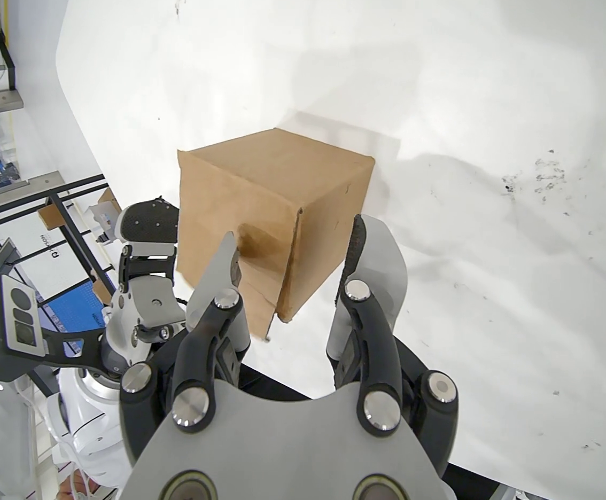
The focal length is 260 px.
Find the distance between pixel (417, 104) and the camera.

0.124 m.

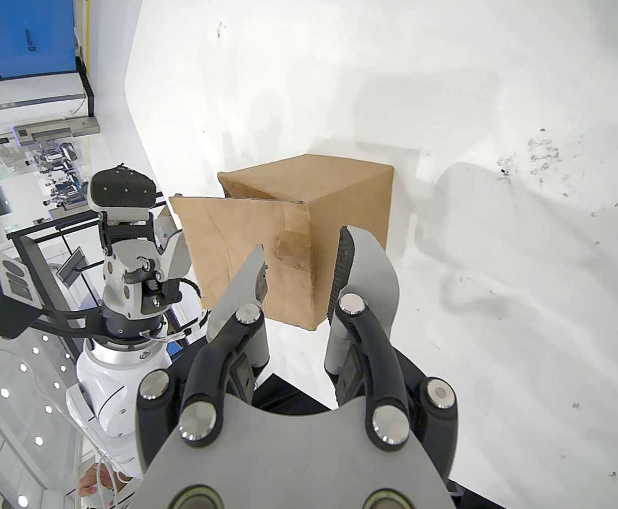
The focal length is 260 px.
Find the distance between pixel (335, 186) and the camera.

0.134 m.

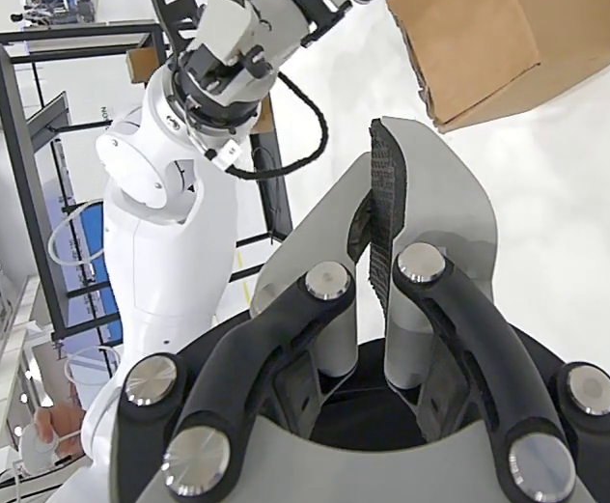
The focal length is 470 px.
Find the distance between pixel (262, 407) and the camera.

0.075 m.

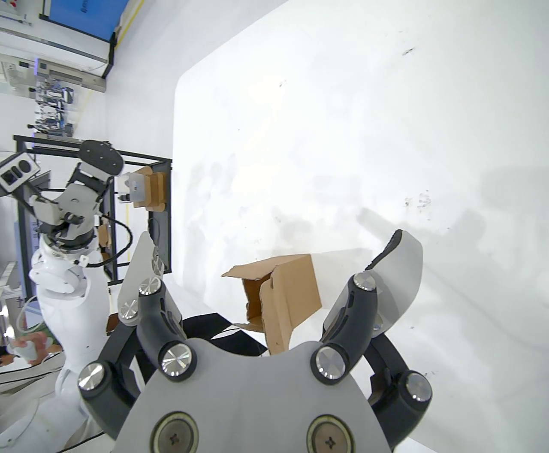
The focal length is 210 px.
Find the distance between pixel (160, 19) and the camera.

2.141 m.

